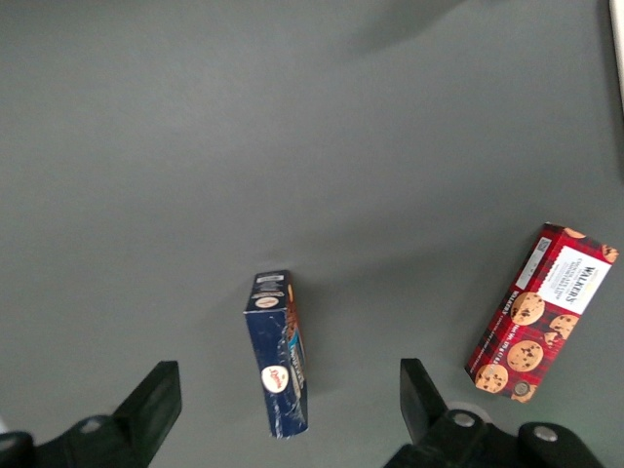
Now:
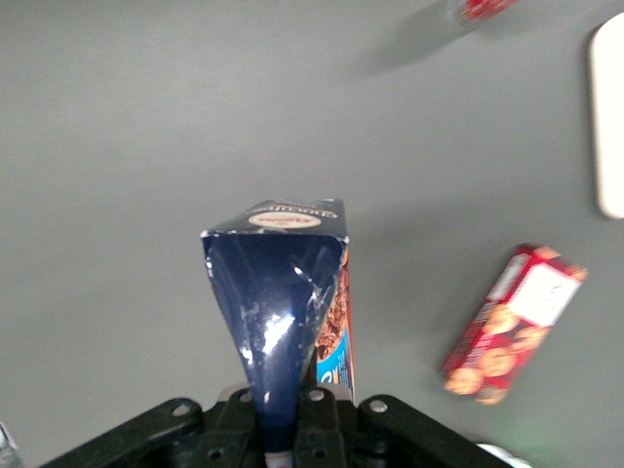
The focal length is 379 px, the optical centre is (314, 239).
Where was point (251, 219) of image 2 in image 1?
moved
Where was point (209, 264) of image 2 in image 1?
moved
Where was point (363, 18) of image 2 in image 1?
out of view
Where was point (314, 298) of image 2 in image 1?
moved
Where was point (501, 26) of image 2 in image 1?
out of view
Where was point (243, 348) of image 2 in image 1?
moved
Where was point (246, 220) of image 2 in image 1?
moved
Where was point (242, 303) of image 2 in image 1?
moved
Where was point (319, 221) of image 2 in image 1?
moved
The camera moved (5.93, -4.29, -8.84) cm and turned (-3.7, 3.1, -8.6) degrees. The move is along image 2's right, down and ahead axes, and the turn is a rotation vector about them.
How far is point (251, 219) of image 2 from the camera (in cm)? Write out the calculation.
Same point in image 1: it moved, so can't triangulate
Depth by eye: about 13.3 cm
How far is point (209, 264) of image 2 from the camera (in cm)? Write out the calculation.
Same point in image 1: it moved, so can't triangulate
Depth by eye: about 10.9 cm
